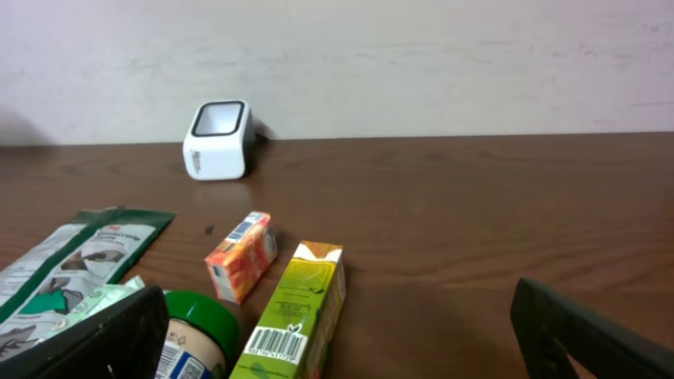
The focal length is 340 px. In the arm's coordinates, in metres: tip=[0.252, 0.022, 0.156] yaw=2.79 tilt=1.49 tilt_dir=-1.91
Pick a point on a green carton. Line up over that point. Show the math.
Green carton: at (296, 310)
Spot straight below the gripper: below the image
Error right in the image: about -0.034 m
Error up in the image: about 0.092 m
Image right, in the arm's axes = (cos(yaw), sin(yaw)) = (cos(2.79), sin(2.79)) = (-0.939, 0.344)
Image up, in the arm's axes = (-sin(yaw), cos(yaw)) = (-0.344, -0.939)
Move = error right * image right + error up * image up = -0.034 * (-0.939, 0.344) + 0.092 * (-0.344, -0.939) = (0.000, -0.098) m
Goal = tip + move = (0.252, 0.022) + (0.000, -0.098) = (0.252, -0.076) m
Length of the move = sqrt(0.000^2 + (-0.098)^2) = 0.098 m
Lined up before the move (within 0.02 m)? 0.098 >= 0.02, so no
